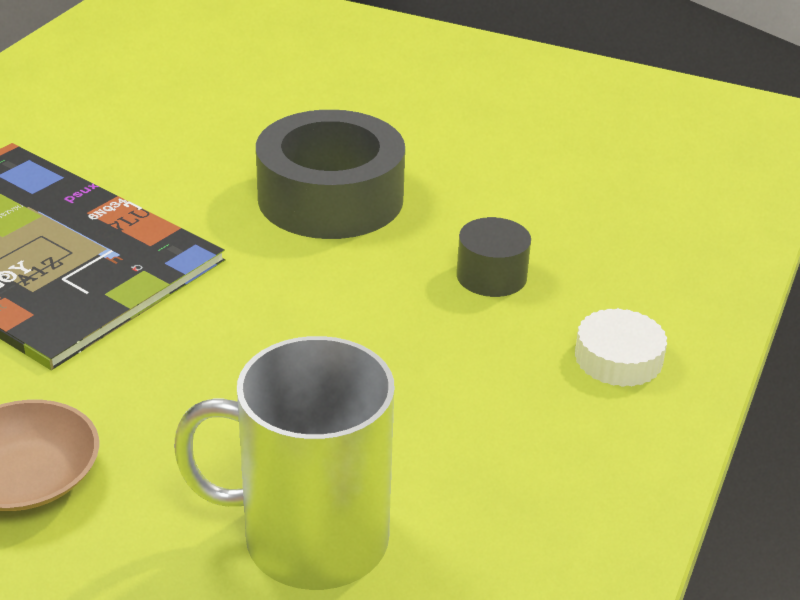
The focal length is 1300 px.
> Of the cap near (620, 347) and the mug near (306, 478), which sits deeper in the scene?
cap
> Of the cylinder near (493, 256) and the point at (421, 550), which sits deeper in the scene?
cylinder near (493, 256)
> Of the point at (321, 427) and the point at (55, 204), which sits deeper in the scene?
point at (55, 204)
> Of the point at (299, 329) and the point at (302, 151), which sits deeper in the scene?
point at (302, 151)
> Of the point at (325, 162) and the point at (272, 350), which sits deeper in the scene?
point at (325, 162)
